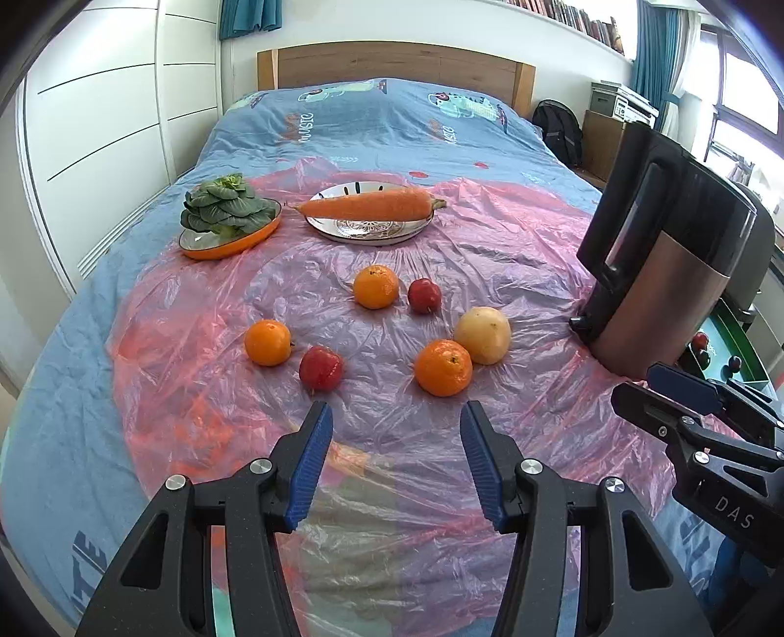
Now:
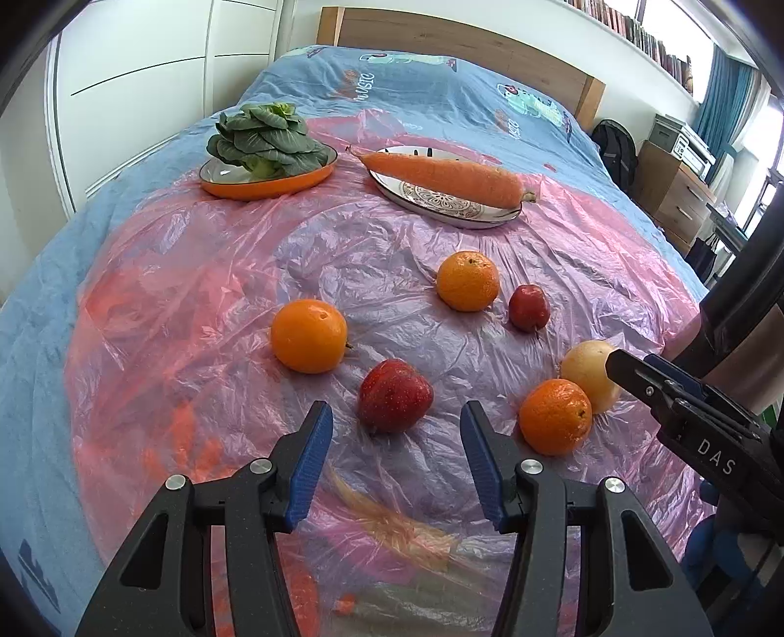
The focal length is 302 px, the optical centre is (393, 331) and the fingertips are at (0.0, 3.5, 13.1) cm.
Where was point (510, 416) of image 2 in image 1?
[409, 372]
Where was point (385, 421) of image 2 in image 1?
[316, 384]
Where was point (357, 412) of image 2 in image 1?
[301, 383]
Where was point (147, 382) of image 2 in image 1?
[173, 387]
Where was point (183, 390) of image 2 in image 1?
[196, 386]
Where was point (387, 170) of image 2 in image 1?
[319, 214]
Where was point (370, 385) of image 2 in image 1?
[303, 364]
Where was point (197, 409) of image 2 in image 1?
[206, 395]
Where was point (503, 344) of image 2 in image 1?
[402, 325]
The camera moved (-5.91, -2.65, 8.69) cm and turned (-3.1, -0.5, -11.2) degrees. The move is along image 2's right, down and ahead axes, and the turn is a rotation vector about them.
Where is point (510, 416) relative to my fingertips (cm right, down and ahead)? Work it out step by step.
Same point in image 1: (409, 372)
Lens distortion: too large to triangulate
Depth by eye ≈ 15.9 cm
Right of the camera ≈ 6.7 cm
Down from the camera ≈ 4.9 cm
From the fingertips = (right, down, depth) - fingertips = (6.7, 4.9, 15.9) - (0.0, 3.5, 13.1) = (6.7, 1.4, 2.8) cm
Between the fingers? no
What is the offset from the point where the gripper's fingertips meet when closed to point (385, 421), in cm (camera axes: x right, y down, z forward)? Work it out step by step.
Same point in image 1: (316, 384)
Lens distortion: too large to triangulate
Depth by eye ≈ 13.5 cm
Right of the camera ≈ -0.3 cm
Down from the camera ≈ 4.2 cm
From the fingertips = (right, down, depth) - fingertips = (-0.3, 4.2, 13.5) - (0.0, 3.5, 13.1) = (-0.3, 0.7, 0.4) cm
Between the fingers? yes
